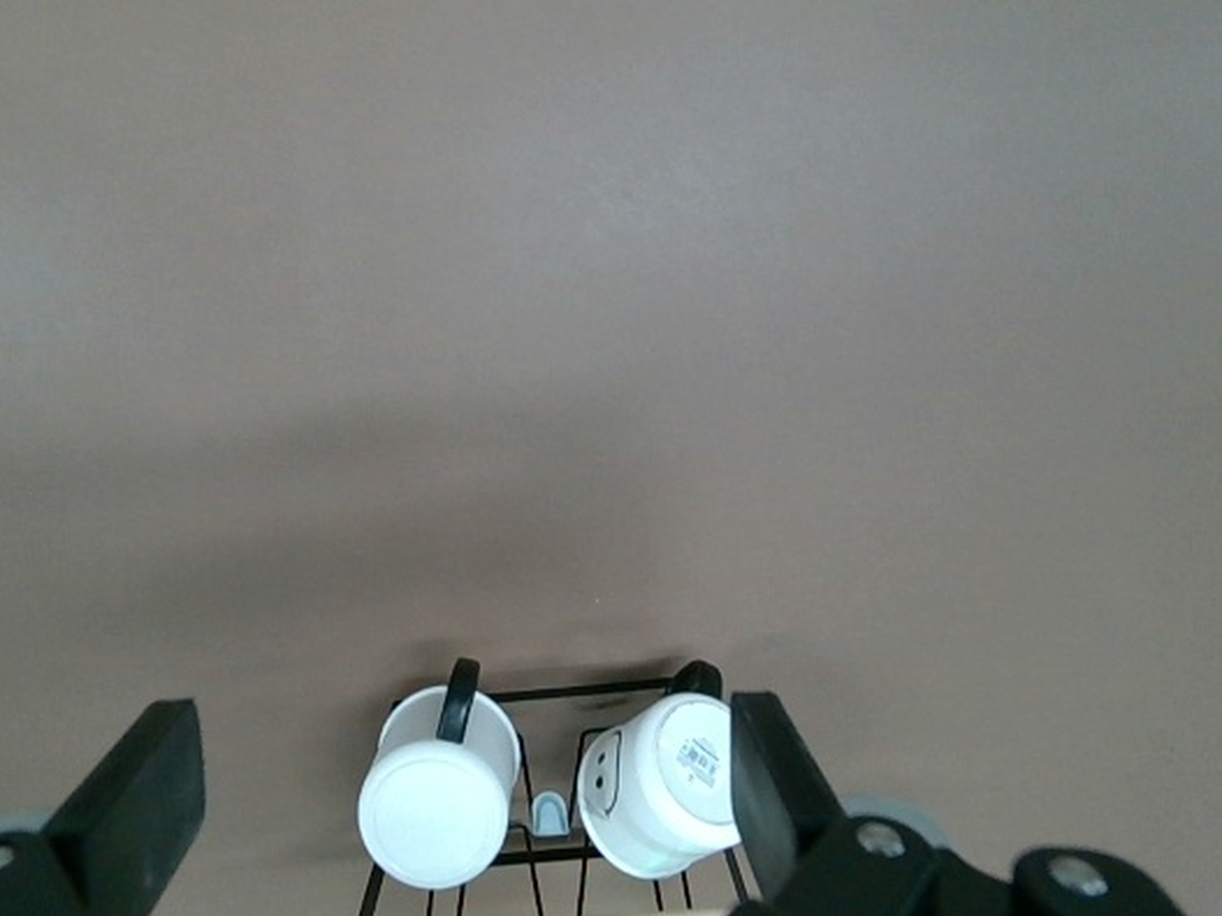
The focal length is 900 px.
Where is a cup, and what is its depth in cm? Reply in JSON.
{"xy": [437, 791], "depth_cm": 51.2}
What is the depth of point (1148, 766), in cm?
65.8
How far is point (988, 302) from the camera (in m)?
0.616
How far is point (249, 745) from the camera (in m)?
0.668
